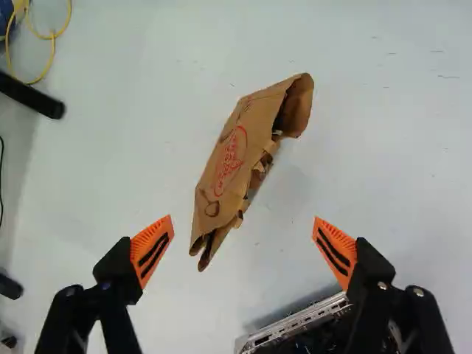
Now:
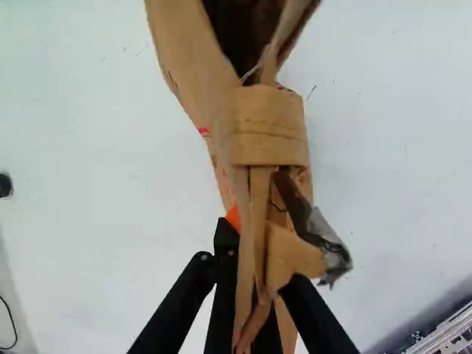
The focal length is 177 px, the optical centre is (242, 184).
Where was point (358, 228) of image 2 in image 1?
[296, 220]
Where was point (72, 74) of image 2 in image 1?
[152, 60]
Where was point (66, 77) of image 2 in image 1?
[147, 60]
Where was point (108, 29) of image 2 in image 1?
[188, 45]
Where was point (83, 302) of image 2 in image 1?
[83, 221]
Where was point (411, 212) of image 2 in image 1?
[329, 220]
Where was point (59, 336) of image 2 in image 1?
[42, 246]
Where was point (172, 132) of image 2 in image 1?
[205, 123]
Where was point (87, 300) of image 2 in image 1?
[88, 219]
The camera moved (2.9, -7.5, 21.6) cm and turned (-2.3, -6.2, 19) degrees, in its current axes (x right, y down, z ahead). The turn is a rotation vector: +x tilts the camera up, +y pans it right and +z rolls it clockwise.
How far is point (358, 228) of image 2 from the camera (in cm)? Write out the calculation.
Match in image 1: (296, 220)
Lens distortion: small
With the camera's turn undone = (296, 220) rotated by (2.3, 6.2, -19) degrees = (325, 191)
Parallax in y = 191 - 228 = -37 px
Pixels from centre = 191 - 184 = 7 px
Depth = (focal length * move down - pixels from centre * move ahead) / parallax = (177 * (-7.5) - 7 * 21.6) / (-37) = (-1327.5 - 151.2) / (-37) = -1478.7 / (-37) = 40.0 cm
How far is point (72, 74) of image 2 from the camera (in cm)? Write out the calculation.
Match in image 1: (152, 60)
Lens distortion: too large to triangulate
Estimated depth ≈ 39.2 cm
